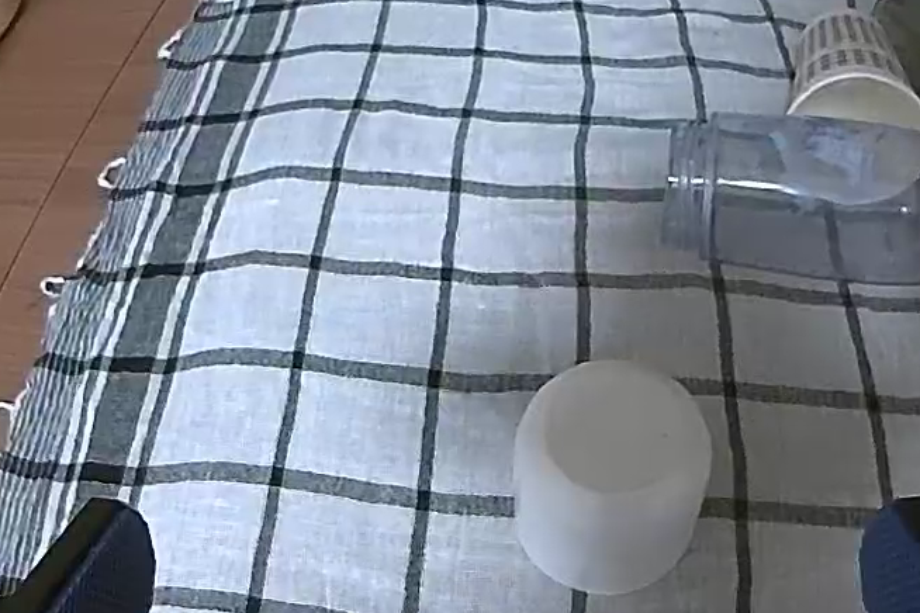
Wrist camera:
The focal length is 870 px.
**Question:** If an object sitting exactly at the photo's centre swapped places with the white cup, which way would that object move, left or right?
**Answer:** right

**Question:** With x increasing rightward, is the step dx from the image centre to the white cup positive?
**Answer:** yes

